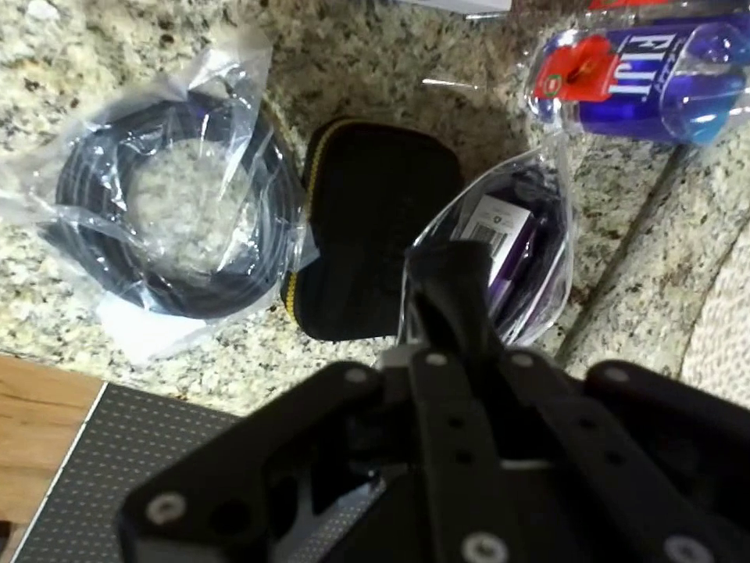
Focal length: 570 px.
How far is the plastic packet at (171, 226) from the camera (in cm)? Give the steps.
True size ~ 13.3 cm
Endpoints: (108, 103), (221, 324)
Apparent size = sqrt((221 - 108)**2 + (324 - 103)**2) = 248 px
Distance = focal length * true size / apparent size = 570 * 13.3 / 248 = 30.6 cm
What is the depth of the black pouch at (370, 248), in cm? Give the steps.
True size ~ 13.2 cm
Endpoints: (353, 338), (393, 127)
Apparent size = sqrt((393 - 353)**2 + (338 - 127)**2) = 215 px
Distance = focal length * true size / apparent size = 570 * 13.2 / 215 = 35.0 cm
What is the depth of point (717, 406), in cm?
11.0
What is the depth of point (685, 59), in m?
0.34
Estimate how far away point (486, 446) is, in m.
0.09
